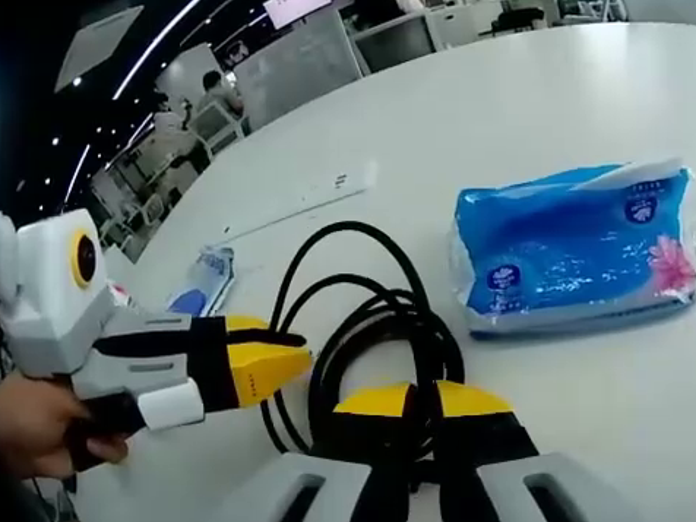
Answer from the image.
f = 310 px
### Quick one: pixel (332,72) or pixel (569,127), which is farther out from the camera?
pixel (332,72)

### which one is more distant pixel (320,151) or pixel (638,303)
pixel (320,151)

### What distance is pixel (515,297) from the camera at? A rough figure will do.
around 14 cm

### Looking at this photo, is pixel (440,19) or pixel (473,225) farther from where the picture was taken?
pixel (440,19)

